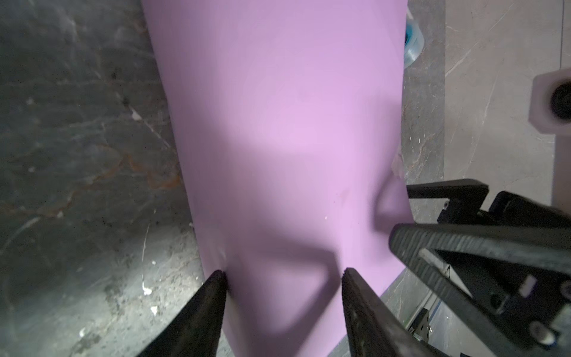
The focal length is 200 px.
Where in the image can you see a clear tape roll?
(412, 37)

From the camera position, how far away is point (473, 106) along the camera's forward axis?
1.669 ft

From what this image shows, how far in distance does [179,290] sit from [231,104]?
12.0cm

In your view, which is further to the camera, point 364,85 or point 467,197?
point 467,197

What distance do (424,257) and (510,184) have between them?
59.8 cm

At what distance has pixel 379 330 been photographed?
60mm

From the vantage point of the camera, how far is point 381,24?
9.9 cm

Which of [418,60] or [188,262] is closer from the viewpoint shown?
[188,262]

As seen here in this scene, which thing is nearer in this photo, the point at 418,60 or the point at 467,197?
the point at 467,197

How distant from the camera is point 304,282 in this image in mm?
91

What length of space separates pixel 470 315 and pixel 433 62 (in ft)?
1.669

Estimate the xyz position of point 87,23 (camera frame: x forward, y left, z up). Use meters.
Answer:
(0.098, 0.098, 0.067)

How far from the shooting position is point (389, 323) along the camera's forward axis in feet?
0.201

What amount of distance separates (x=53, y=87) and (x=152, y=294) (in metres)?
0.111

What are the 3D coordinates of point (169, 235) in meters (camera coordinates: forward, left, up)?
(0.123, 0.071, -0.038)

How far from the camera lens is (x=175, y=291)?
0.125 meters

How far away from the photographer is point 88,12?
98 millimetres

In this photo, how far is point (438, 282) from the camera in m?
0.101
